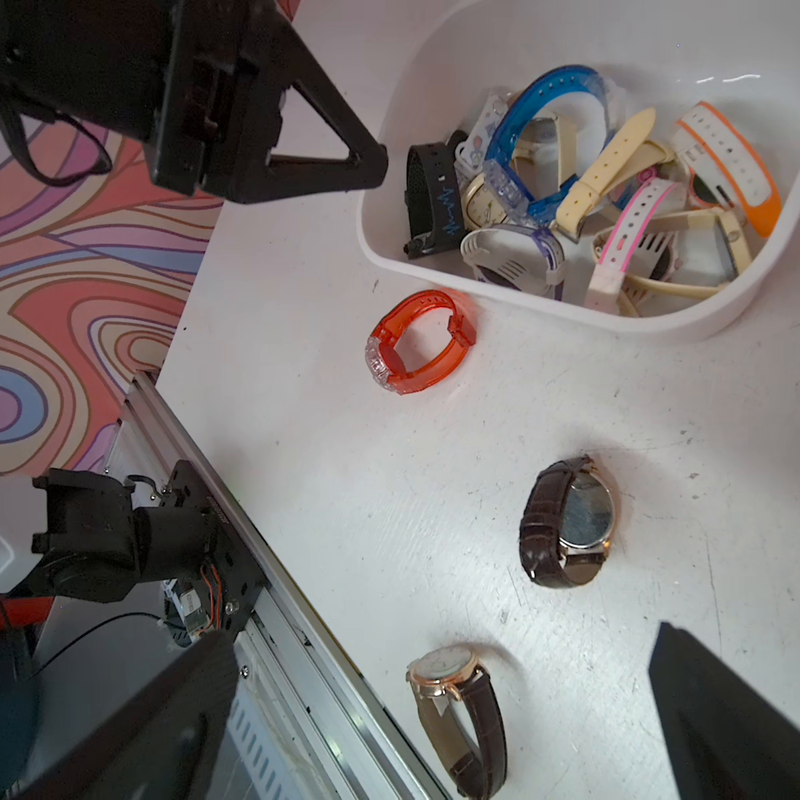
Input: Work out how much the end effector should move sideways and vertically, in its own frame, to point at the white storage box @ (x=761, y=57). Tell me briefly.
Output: Go 15.9 centimetres right and 13.2 centimetres up.
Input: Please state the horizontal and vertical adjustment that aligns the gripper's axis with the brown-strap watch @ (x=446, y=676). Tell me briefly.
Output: Shift 0.4 centimetres left and 14.7 centimetres down.
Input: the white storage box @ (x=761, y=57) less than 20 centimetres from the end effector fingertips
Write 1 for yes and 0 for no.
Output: 0
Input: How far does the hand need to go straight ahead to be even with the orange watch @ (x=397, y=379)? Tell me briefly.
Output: Roughly 22.3 centimetres.
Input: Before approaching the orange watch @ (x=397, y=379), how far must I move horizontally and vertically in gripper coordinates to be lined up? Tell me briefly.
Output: Move the gripper 4.0 centimetres left and 4.1 centimetres down.
